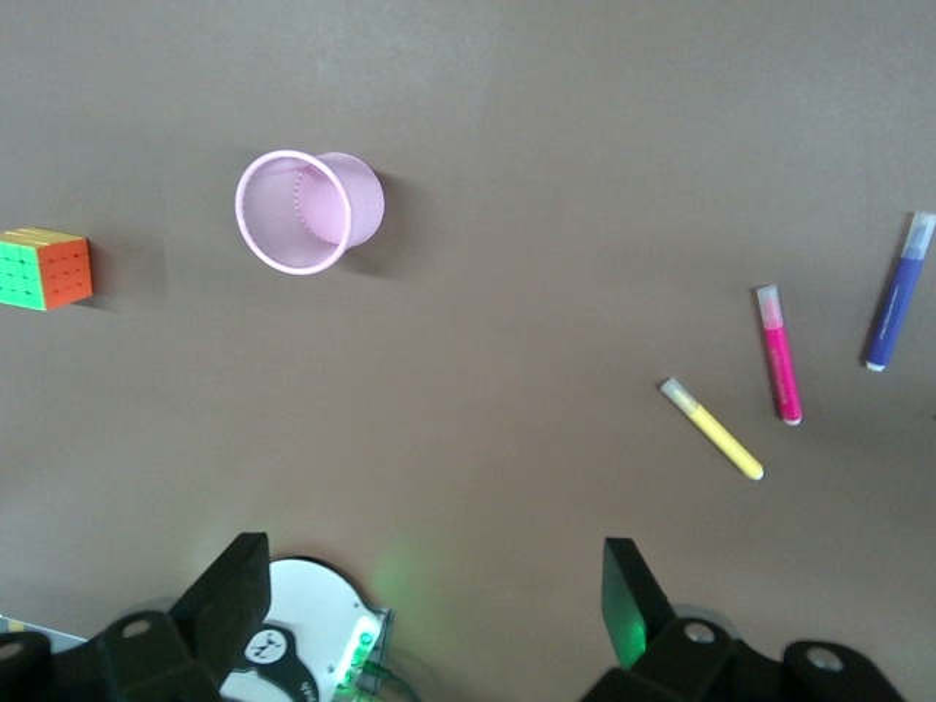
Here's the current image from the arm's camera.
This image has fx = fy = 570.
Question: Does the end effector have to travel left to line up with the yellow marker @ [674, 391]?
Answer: No.

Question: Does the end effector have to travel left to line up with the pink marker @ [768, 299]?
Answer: No.

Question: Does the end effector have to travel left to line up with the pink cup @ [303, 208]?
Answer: Yes.

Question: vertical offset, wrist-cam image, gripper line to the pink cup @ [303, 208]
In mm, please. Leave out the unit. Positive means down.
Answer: -165

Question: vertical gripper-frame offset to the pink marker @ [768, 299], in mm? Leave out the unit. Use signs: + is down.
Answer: -84

